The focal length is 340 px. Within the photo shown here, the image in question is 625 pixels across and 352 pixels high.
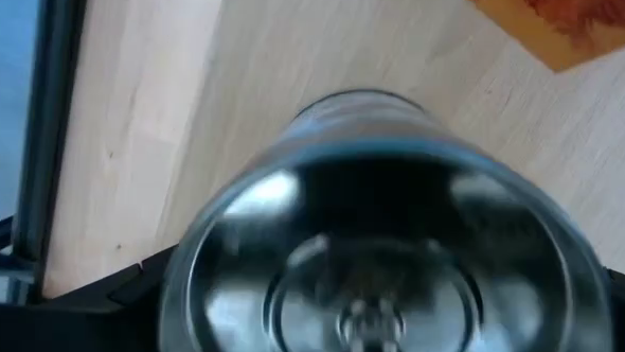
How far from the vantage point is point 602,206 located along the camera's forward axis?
13.0cm

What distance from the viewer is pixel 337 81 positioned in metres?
0.13

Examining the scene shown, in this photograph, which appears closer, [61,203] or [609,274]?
[609,274]

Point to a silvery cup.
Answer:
(376, 239)

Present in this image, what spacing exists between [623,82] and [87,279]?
0.43 meters

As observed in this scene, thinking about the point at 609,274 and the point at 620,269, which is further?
the point at 620,269

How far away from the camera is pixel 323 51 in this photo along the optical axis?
0.13 m

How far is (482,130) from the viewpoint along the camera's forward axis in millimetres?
127

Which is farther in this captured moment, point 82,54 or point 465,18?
point 82,54

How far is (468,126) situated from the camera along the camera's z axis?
12.8 centimetres

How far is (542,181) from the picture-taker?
5.07 inches

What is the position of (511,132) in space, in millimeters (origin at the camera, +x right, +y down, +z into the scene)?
(75, -17, 125)

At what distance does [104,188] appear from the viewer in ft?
1.03

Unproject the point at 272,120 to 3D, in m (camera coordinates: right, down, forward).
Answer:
(-0.016, -0.023, 0.142)

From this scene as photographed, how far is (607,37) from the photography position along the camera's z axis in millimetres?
63

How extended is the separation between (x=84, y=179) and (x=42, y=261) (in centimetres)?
10.0

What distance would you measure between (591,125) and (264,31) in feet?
0.41

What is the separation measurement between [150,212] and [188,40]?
6.12 inches
